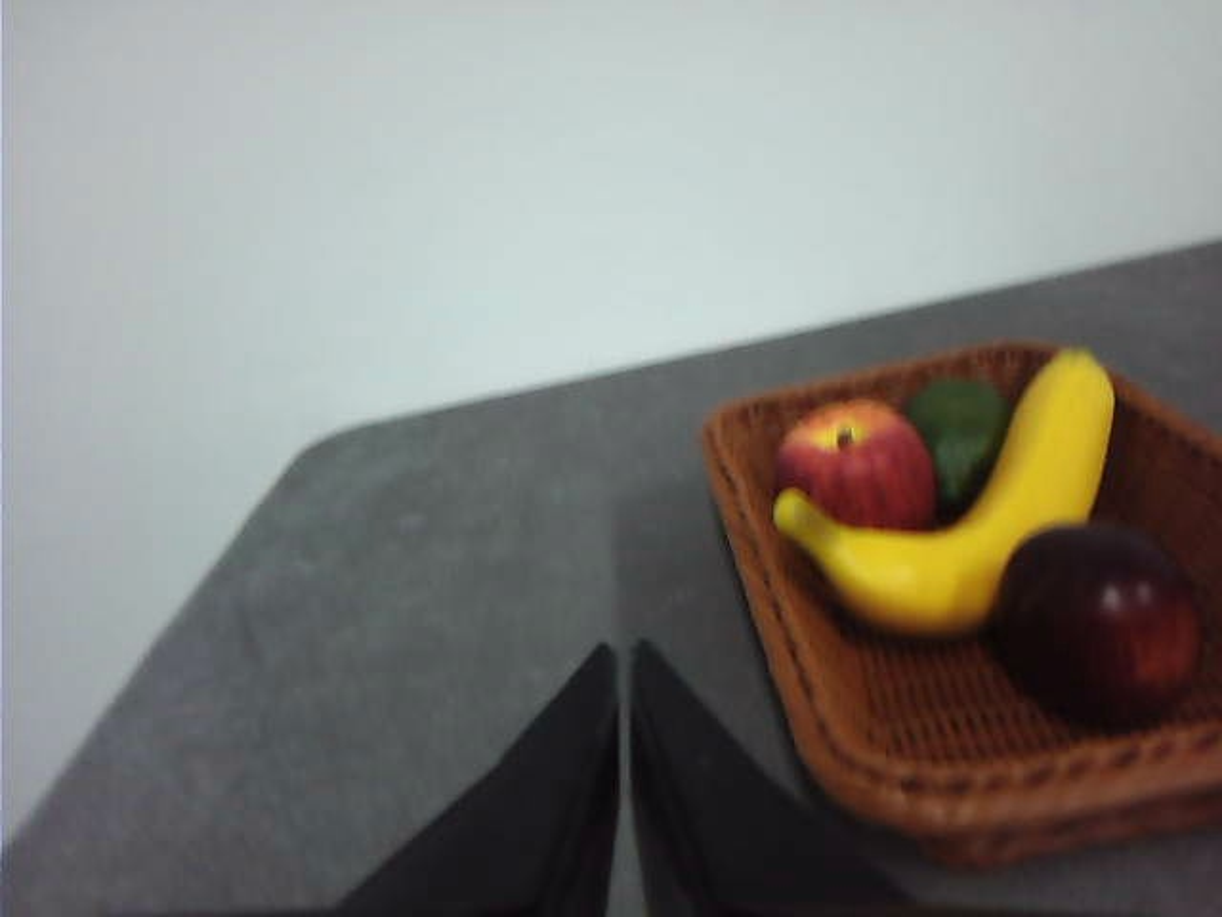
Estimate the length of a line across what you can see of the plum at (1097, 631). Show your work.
Actual size ≈ 6.5 cm
Endpoints: (1071, 719), (1127, 530)
Size in pixels = sqrt((1127 - 1071)^2 + (719 - 530)^2) = 197 px
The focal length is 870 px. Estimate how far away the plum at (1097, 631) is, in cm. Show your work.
Distance from the camera = focal length * actual size / size in pixels = 870 * 6.5 / 197 = 28.7 cm
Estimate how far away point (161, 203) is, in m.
0.670
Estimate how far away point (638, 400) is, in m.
0.685
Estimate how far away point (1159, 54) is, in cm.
67.0
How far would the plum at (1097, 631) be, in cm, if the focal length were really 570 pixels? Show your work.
Distance from the camera = focal length * actual size / size in pixels = 570 * 6.5 / 197 = 18.8 cm
